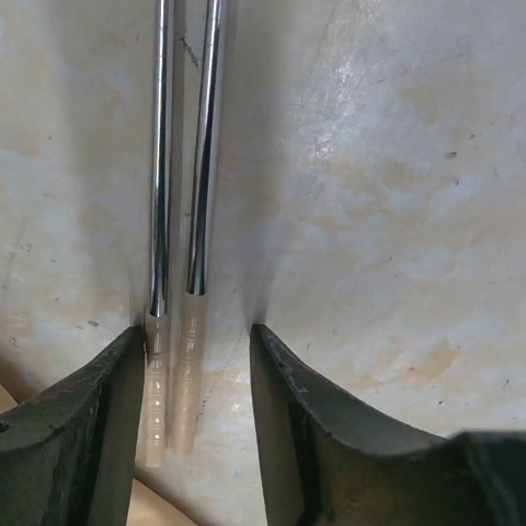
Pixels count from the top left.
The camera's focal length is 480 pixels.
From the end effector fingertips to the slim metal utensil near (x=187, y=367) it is 1.7 cm.
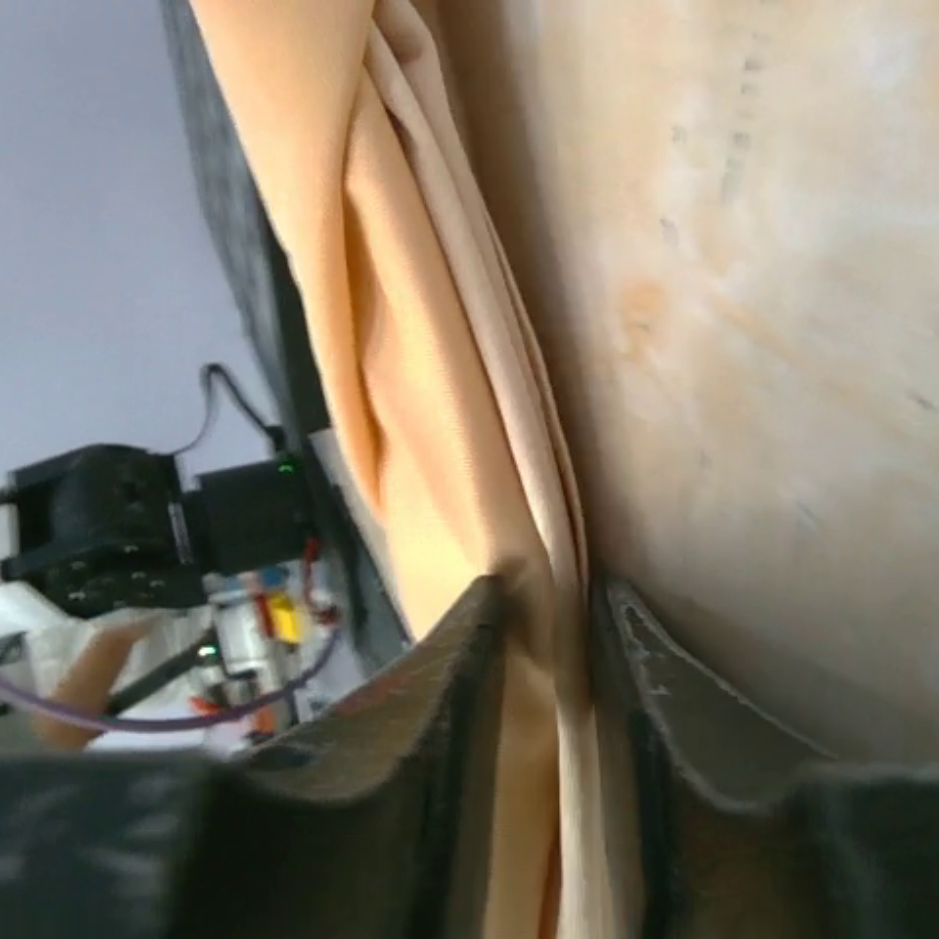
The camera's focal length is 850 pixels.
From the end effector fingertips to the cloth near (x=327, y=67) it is 9.0 cm.
